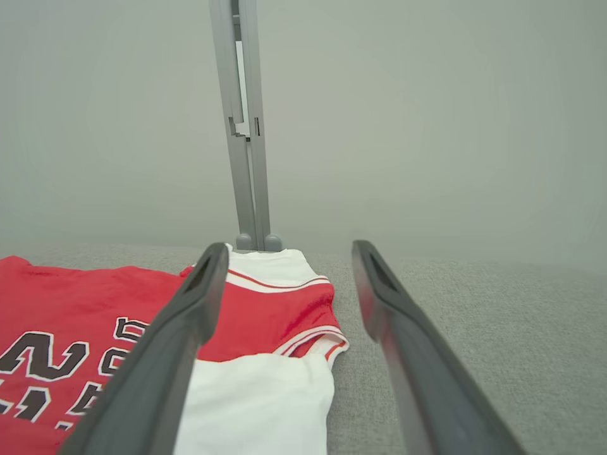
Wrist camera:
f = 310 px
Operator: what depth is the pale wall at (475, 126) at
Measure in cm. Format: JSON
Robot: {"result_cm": 58.0}
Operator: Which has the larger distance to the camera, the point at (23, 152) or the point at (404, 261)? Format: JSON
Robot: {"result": "point at (23, 152)"}
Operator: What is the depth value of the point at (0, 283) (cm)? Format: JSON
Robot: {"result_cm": 31.8}
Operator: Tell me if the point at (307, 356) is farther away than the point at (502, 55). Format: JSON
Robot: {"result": false}
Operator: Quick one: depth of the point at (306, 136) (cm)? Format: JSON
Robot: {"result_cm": 62.0}
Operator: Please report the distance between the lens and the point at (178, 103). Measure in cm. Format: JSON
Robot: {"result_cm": 61.7}
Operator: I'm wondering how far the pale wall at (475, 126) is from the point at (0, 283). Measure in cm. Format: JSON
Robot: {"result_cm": 74.4}
